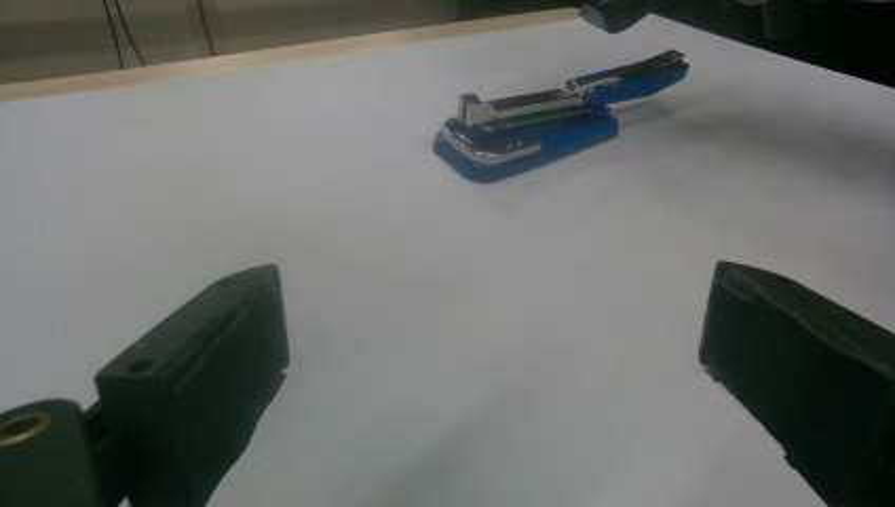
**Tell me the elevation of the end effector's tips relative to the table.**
About 7cm.

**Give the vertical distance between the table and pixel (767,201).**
About 0cm.

